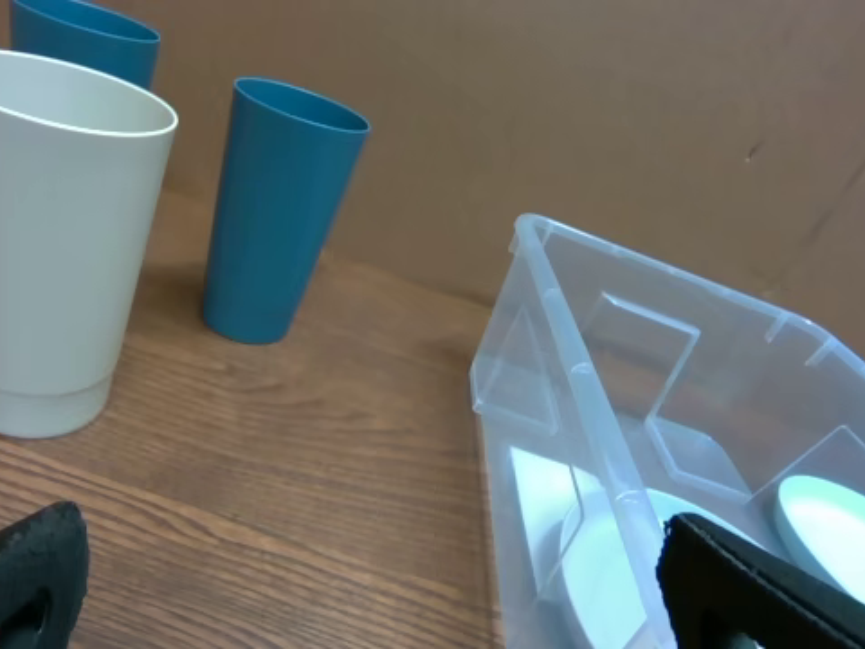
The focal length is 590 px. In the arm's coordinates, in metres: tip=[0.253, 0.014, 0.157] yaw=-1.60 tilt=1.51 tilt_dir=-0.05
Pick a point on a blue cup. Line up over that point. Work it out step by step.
Blue cup: pixel (298, 136)
Going straight down, the gripper lands: below the picture
Offset right in the picture ≈ -0.047 m
Offset up in the picture ≈ 0.280 m
Picture right, in the arm's axes = (cos(yaw), sin(yaw)) = (cos(-1.60), sin(-1.60)) = (-0.029, -1.000)
Picture up, in the arm's axes = (-sin(yaw), cos(yaw)) = (1.000, -0.029)
Move = offset right × picture right + offset up × picture up = -0.047 × (-0.029, -1.000) + 0.280 × (1.000, -0.029) = (0.281, 0.039) m
New position = tip + move = (0.253, 0.014) + (0.281, 0.039) = (0.534, 0.053) m
Distance to move = √(0.281² + 0.039²) = 0.284 m
Lined up before the move (within 0.02 m)? 0.284 ≥ 0.02, so no
